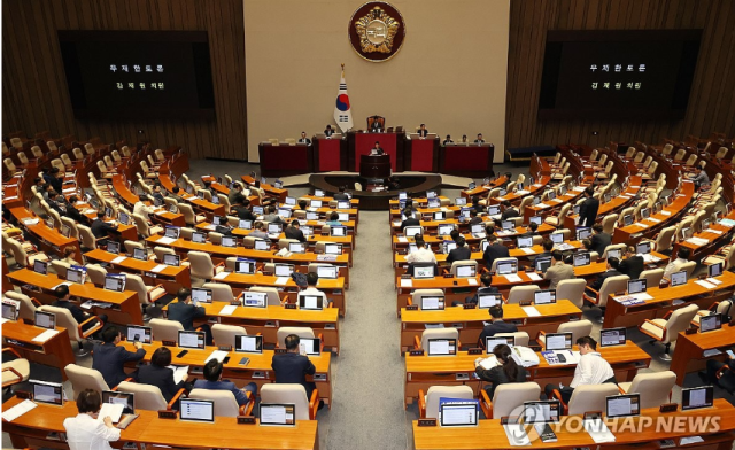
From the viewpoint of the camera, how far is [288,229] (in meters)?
11.6

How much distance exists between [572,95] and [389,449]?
18099mm

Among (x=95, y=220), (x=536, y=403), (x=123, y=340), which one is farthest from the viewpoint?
(x=95, y=220)

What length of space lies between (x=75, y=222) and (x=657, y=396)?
11.7 m

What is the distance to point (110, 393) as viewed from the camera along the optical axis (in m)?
5.61

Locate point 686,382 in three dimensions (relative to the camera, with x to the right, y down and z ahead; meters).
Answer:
(4.49, 2.23, 7.48)

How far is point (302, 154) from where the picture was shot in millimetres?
20172

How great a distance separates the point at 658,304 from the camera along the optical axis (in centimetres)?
843

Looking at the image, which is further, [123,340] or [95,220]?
[95,220]

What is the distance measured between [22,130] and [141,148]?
5.99 metres

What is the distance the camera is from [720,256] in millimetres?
10211

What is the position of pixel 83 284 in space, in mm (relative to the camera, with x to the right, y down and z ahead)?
(-4814, 1002, 8984)

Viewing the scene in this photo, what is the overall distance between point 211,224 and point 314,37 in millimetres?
10532

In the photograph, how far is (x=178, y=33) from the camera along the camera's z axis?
67.1 feet

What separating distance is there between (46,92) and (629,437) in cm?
2414

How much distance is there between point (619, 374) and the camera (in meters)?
6.99

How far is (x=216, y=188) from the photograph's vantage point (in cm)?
1648

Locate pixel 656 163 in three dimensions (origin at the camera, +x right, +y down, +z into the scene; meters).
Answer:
(9.51, -2.02, 17.47)

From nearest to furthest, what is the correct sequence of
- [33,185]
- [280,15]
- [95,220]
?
[95,220], [33,185], [280,15]

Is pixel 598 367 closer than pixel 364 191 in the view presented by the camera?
Yes

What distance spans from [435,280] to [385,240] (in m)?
4.65

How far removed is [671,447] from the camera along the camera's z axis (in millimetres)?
5430

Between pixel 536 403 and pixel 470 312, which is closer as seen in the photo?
pixel 536 403
